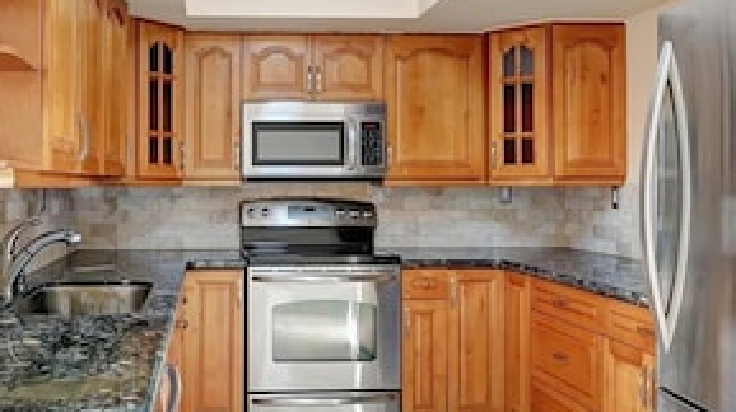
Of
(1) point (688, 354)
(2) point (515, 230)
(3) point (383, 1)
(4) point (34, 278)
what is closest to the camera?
(1) point (688, 354)

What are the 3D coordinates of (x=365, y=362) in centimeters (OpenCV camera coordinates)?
(-4, 76, 356)

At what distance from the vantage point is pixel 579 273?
3.21 metres

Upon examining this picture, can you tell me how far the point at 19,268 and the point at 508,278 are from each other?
2.37m

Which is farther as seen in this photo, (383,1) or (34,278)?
(383,1)

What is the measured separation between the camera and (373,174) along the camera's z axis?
3808 mm

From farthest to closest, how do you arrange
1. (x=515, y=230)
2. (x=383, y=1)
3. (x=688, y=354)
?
(x=515, y=230)
(x=383, y=1)
(x=688, y=354)

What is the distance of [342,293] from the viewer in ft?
11.6

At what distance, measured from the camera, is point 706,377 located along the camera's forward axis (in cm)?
175

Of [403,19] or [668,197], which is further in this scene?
[403,19]

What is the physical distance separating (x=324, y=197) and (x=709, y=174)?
2.56 metres

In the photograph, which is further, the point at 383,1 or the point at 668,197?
the point at 383,1

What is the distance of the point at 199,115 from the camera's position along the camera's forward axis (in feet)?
12.0

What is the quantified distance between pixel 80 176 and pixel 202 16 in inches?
49.7

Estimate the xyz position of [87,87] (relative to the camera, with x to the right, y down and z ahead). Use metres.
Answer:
(-1.01, -0.43, 2.42)

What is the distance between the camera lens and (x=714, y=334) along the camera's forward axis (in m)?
1.73

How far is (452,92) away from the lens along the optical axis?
3.94 meters

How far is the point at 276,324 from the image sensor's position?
3.48m

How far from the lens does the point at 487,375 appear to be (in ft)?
12.3

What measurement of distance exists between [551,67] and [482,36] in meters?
0.42

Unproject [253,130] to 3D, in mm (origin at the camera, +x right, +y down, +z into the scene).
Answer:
(-610, -394, 3660)

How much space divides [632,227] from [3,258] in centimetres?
282

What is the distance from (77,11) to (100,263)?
154 centimetres
